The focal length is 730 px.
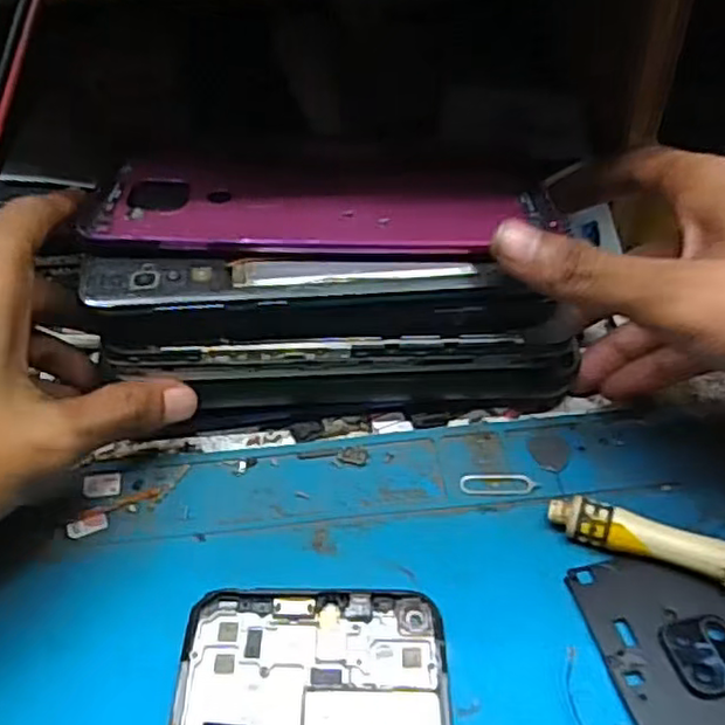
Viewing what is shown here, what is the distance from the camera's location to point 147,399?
233 mm

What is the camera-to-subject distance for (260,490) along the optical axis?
25.2 cm

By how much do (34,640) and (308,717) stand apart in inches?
3.42

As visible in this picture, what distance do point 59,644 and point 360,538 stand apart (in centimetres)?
9.5

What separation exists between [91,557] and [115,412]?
2.05 inches

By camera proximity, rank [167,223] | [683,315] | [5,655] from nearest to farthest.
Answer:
[683,315] < [5,655] < [167,223]

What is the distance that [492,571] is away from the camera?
23.0 centimetres

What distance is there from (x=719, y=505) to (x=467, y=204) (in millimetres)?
132

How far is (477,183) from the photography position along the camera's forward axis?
0.274 metres

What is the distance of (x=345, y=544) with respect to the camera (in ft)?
0.774

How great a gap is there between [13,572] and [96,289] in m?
0.094

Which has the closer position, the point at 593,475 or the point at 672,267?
the point at 672,267

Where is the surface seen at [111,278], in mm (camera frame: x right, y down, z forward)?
(-80, -27, 229)

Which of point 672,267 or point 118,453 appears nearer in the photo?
point 672,267

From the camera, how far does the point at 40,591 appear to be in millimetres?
229

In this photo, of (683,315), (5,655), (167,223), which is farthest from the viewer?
(167,223)

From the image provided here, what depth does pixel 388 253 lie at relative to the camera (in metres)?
0.243

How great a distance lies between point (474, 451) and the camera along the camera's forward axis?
262mm

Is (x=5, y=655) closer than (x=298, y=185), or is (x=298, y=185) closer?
(x=5, y=655)

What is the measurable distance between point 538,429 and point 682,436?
0.164 ft

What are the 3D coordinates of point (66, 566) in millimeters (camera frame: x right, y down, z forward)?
(-95, 65, 235)

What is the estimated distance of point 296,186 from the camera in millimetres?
271

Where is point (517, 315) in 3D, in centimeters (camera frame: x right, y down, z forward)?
(5.3, -1.6, 25.1)
